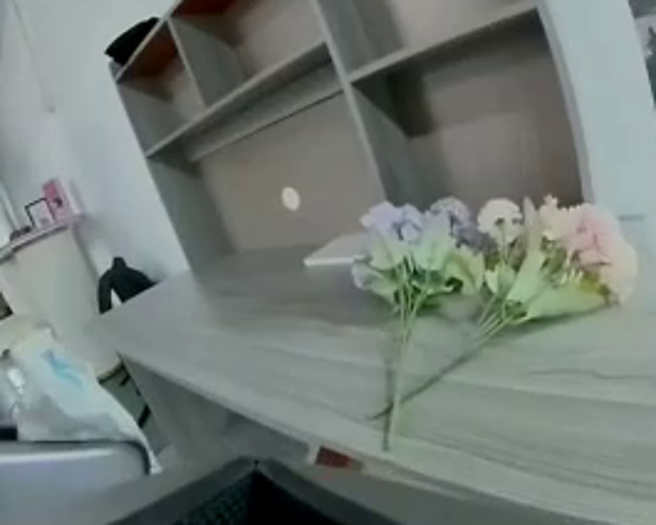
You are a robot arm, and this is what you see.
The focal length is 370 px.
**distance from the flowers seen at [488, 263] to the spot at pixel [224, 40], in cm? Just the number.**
66.2

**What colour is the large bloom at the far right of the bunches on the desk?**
The large bloom at the far right is pale pink.

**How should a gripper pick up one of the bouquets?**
Grip it gently by the stems.

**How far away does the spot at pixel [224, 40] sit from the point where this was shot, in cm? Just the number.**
67.9

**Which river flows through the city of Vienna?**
The Danube

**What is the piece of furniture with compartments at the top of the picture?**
A shelving unit

